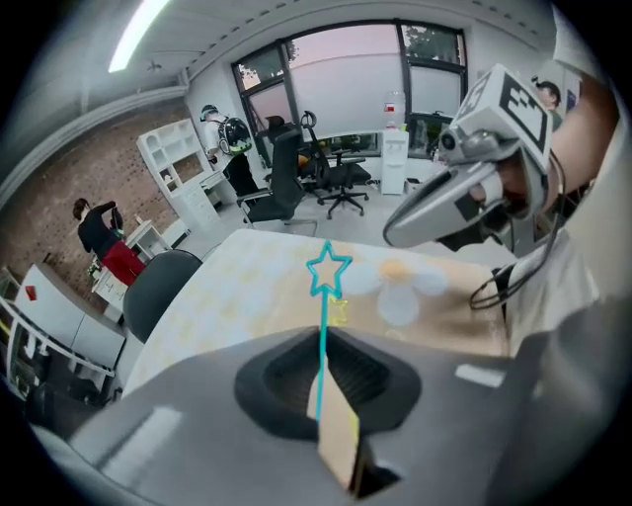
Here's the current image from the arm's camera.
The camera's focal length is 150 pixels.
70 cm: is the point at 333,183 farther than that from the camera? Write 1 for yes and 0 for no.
1
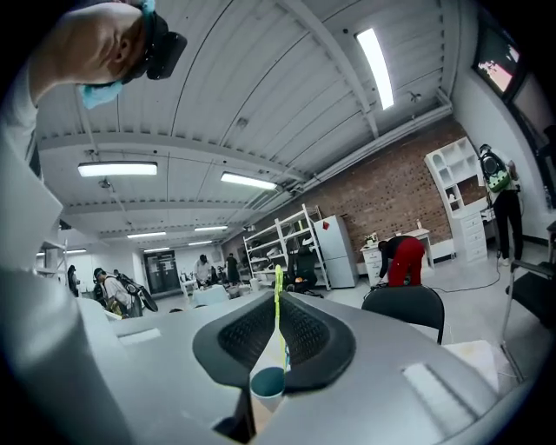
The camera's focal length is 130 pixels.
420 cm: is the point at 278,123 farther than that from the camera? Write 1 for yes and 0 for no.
0
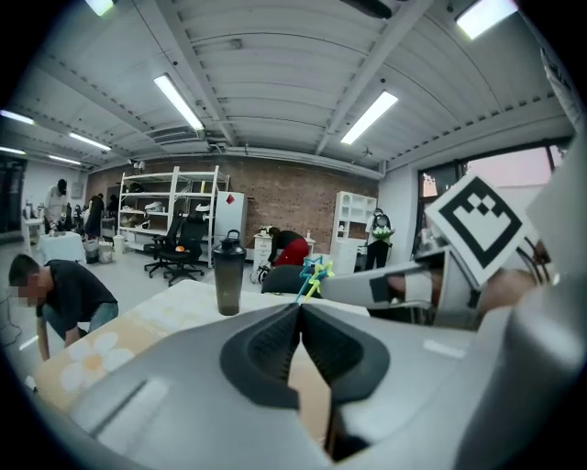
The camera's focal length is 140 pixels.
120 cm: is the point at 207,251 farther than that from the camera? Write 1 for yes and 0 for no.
1
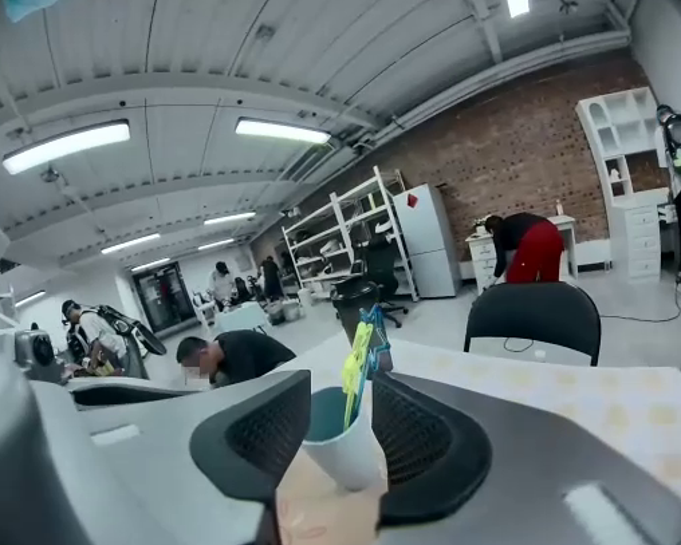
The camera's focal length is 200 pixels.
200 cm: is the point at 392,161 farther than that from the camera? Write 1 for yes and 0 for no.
1
